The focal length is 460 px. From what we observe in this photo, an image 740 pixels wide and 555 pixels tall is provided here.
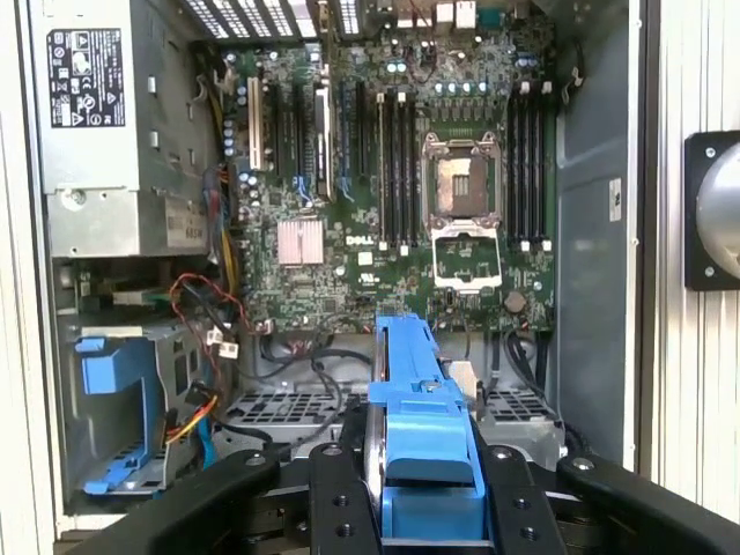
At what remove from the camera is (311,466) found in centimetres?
10.5

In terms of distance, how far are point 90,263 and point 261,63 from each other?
9.72 inches

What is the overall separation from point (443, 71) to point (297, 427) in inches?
14.01

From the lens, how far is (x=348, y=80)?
443mm

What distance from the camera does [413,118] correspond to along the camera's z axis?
1.441 feet

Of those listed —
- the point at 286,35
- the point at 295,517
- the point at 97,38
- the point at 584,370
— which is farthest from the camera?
the point at 286,35

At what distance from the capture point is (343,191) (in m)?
0.436

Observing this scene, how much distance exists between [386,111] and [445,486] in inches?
15.77

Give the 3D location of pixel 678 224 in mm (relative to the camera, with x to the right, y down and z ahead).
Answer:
(322, -62, 473)

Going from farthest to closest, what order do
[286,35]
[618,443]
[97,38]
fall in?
[286,35]
[618,443]
[97,38]

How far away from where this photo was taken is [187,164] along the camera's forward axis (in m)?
0.386

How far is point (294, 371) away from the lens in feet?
1.559

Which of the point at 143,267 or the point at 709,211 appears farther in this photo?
the point at 709,211

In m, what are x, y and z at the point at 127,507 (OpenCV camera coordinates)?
(-0.171, 0.158, 0.321)

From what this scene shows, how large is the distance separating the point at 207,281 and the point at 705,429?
1.734 ft

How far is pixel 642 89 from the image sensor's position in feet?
1.016

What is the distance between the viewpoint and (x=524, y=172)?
0.443 meters

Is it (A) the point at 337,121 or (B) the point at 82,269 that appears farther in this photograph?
(A) the point at 337,121

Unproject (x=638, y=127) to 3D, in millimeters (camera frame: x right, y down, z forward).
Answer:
(185, -107, 311)

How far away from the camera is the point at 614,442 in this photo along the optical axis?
330mm

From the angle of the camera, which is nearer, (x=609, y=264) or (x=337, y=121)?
(x=609, y=264)

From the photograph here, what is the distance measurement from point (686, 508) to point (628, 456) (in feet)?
0.854

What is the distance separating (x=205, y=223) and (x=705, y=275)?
505mm
